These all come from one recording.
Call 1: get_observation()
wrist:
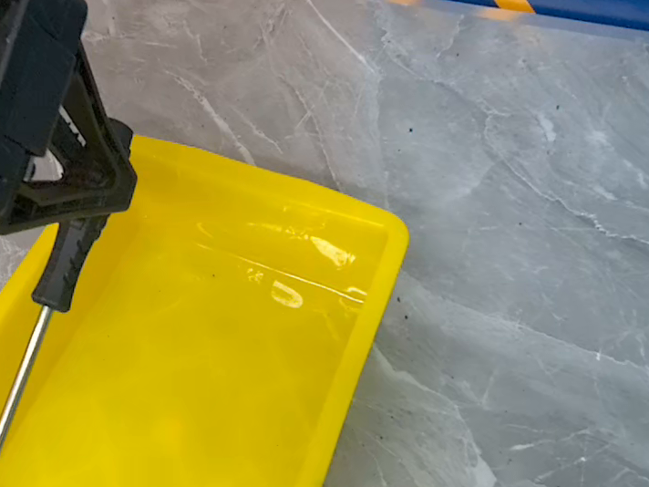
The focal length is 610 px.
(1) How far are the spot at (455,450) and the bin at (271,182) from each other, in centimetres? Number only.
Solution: 16.1
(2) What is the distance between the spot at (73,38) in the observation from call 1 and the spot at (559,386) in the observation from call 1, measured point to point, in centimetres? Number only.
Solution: 29.5
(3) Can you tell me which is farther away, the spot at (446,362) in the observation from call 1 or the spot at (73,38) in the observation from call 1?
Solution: spot at (446,362) in the observation from call 1
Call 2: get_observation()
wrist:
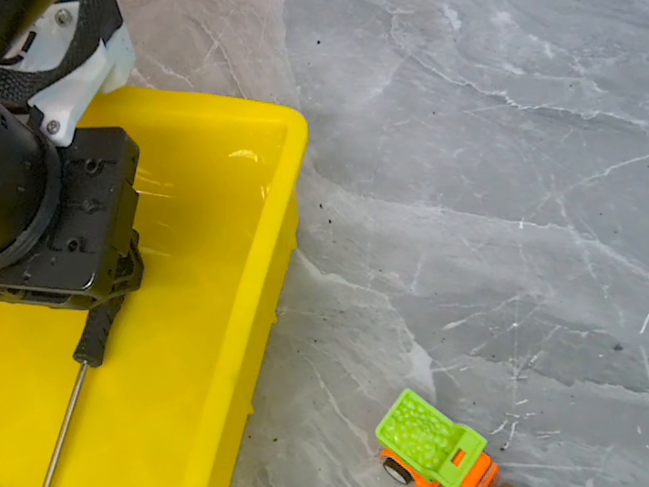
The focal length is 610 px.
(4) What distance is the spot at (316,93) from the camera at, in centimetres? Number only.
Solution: 40.8
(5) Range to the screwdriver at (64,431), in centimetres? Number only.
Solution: 28.5
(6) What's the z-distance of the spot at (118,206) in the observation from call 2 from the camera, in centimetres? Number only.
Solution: 23.8
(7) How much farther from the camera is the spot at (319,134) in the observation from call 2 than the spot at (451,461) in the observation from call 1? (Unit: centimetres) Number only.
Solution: 6.6
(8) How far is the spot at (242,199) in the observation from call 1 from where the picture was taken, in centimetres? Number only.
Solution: 33.9
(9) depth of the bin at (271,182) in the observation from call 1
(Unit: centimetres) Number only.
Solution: 32.9
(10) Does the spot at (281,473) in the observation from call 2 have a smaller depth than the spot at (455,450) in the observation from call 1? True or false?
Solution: true
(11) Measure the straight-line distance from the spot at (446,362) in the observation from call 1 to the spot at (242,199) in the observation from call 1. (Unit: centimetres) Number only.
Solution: 14.1
